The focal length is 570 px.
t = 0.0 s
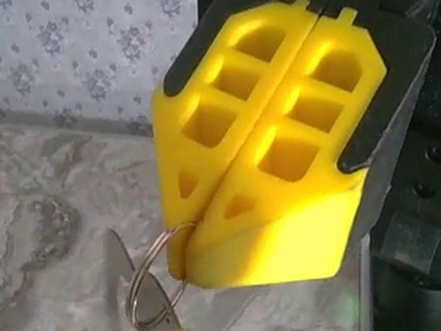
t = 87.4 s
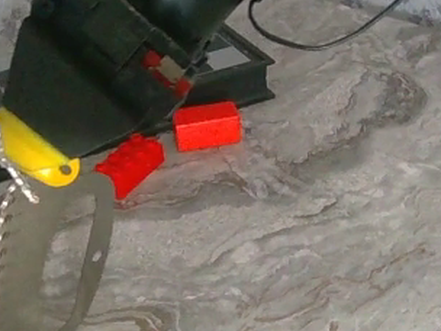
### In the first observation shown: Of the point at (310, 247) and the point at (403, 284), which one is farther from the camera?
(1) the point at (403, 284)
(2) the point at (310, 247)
1

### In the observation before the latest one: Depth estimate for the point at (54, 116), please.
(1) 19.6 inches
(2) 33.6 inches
2

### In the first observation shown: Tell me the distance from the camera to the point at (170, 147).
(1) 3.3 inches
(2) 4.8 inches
2

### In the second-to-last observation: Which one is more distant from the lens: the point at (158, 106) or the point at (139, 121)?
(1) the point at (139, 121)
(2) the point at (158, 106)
1

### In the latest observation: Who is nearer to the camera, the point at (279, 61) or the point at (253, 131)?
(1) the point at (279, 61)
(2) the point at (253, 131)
2

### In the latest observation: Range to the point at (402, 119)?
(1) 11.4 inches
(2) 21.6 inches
2

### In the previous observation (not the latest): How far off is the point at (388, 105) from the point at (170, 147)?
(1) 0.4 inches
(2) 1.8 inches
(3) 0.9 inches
2

